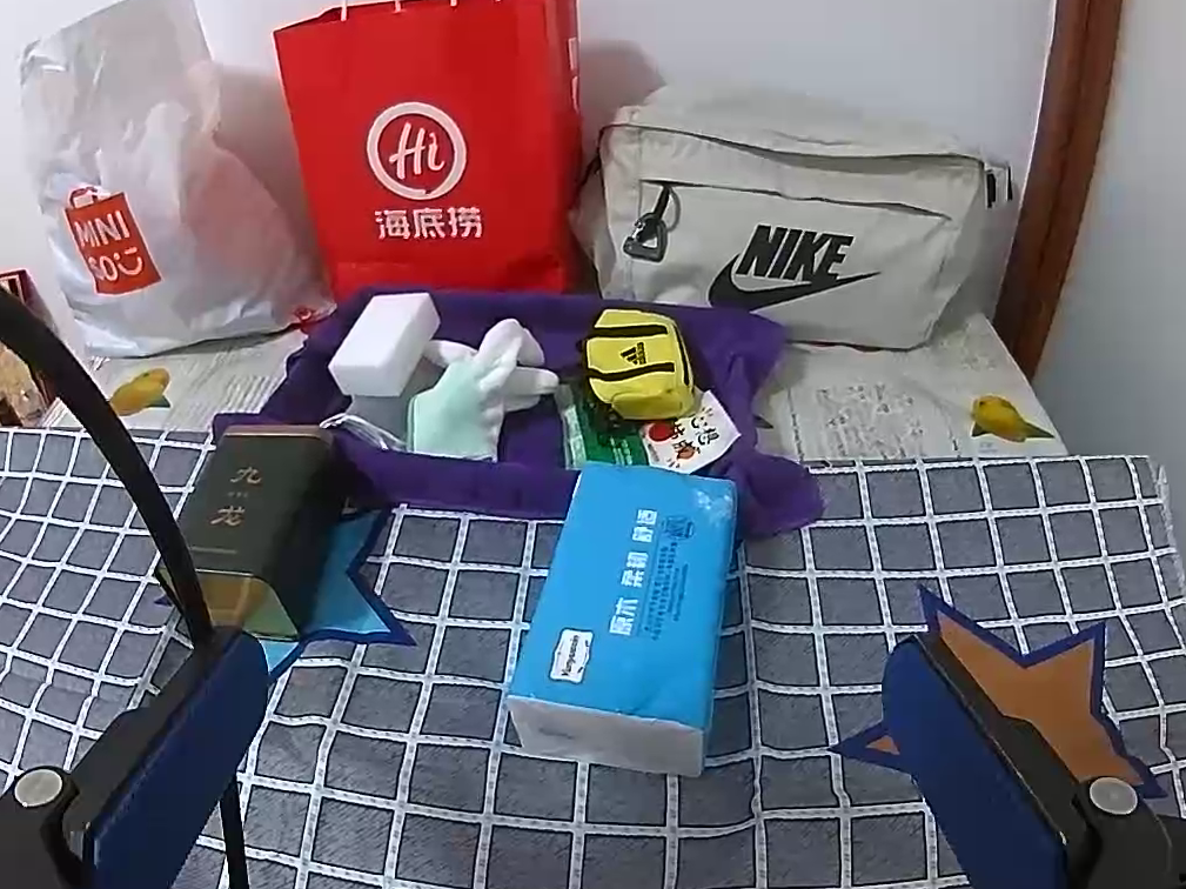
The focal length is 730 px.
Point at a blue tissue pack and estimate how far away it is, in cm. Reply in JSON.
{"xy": [617, 659], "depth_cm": 30.7}
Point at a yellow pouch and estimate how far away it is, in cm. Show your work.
Location: (636, 362)
Opposite edges: (586, 371), (688, 356)
Size in the image = sqrt((688 - 586)^2 + (371 - 356)^2) = 103 px
True size ≈ 7.3 cm
Distance from the camera = focal length * true size / size in the image = 730 * 7.3 / 103 = 51.7 cm
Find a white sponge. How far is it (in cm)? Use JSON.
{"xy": [375, 362], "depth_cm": 48.5}
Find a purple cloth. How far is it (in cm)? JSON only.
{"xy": [735, 346], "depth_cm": 52.8}
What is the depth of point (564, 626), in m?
0.324
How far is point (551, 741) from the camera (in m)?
0.317
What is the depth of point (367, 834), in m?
0.296
